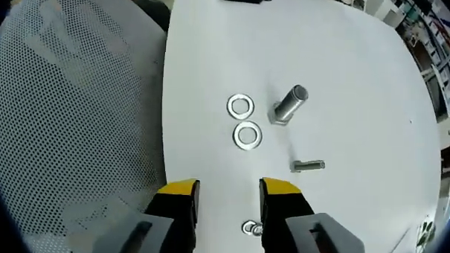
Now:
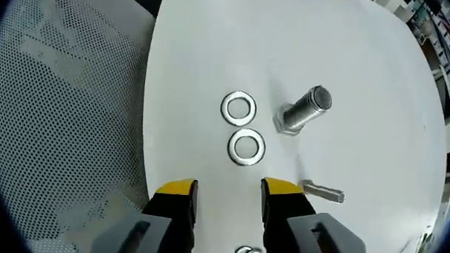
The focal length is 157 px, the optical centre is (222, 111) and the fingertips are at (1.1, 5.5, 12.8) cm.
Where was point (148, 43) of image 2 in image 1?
[160, 54]
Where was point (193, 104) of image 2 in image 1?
[204, 103]
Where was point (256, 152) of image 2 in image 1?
[255, 139]
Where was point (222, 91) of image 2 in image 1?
[226, 93]
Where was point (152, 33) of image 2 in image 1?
[165, 46]
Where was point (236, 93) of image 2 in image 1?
[238, 95]
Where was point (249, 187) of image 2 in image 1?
[250, 171]
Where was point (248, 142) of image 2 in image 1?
[248, 131]
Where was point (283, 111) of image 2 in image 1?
[275, 107]
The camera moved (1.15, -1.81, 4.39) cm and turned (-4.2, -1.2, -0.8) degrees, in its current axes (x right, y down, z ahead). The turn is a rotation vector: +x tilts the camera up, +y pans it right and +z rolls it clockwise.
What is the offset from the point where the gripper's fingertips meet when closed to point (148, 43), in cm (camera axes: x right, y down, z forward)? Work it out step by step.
Match in image 1: (160, 54)
Lens distortion: too large to triangulate
Estimated depth: about 21.4 cm
Right of the camera: about -11.8 cm
Down from the camera: about -10.8 cm
Offset = (right, down, depth) - fingertips = (-11.8, -10.8, 21.4) - (1.1, 5.5, 12.8) = (-12.9, -16.3, 8.6) cm
Between the fingers? no
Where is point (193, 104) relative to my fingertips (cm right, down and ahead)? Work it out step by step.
Match in image 1: (204, 103)
Lens distortion: too large to triangulate
Estimated depth: about 16.3 cm
Right of the camera = (x - centre x) * depth / focal length = (193 - 222) * 16.3 / 157 = -3.0 cm
Down from the camera = (y - centre y) * depth / focal length = (104 - 111) * 16.3 / 157 = -0.7 cm
Offset = (right, down, depth) - fingertips = (-3.0, -0.7, 16.3) - (1.1, 5.5, 12.8) = (-4.1, -6.2, 3.5) cm
Between the fingers? no
